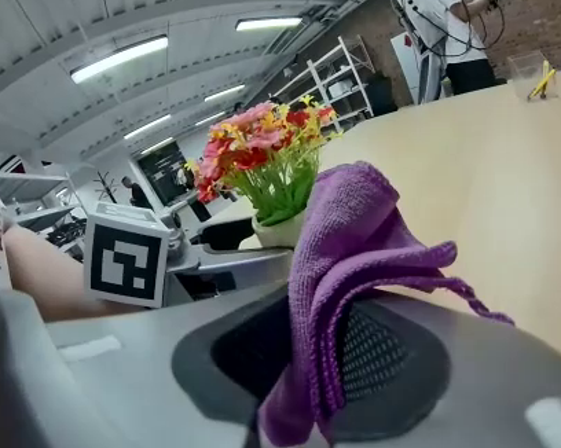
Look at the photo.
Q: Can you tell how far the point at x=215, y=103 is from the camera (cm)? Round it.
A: 502 cm
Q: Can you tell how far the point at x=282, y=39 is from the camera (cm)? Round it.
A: 350 cm
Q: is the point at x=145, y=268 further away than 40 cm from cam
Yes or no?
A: no
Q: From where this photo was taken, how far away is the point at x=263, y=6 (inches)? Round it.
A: 90 in
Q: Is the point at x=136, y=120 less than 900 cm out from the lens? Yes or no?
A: yes
